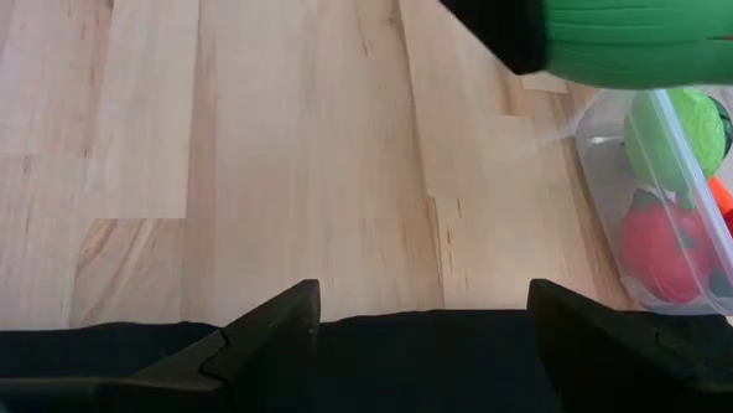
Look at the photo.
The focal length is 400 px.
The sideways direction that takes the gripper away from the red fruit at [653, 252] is left.
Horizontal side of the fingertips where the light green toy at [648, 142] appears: right
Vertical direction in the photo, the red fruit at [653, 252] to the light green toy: up.
